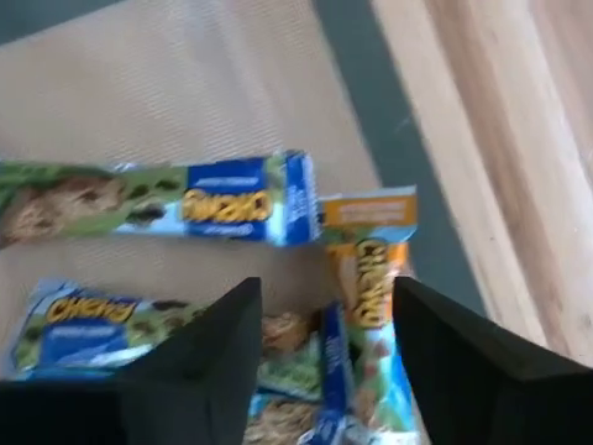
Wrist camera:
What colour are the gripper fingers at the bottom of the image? The gripper fingers are black.
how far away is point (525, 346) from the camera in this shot 6.7 centimeters
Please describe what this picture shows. The picture shows several colourfully wrapped snack bars, mostly blue and green with one orange, lying on a beige mat beside pale wood, with two dark gripper fingers in the foreground.
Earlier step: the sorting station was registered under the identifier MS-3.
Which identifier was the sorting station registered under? MS-3
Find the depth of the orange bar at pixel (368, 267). 15.0 centimeters
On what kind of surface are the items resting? A beige mat with a dark border
